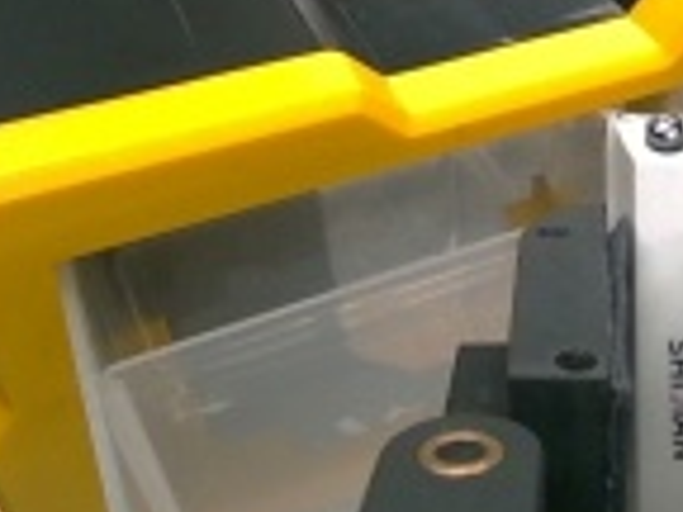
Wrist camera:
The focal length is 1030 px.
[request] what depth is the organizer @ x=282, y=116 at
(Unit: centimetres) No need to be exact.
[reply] about 17 centimetres
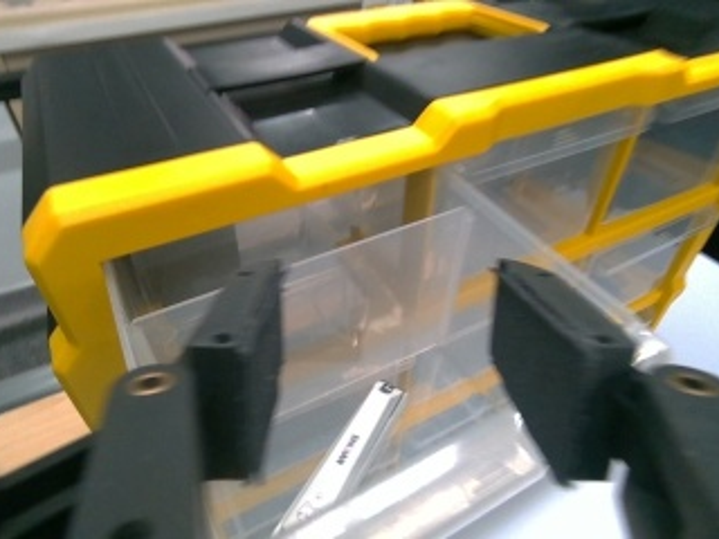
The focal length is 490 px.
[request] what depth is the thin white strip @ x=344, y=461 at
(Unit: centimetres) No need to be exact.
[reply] about 17 centimetres
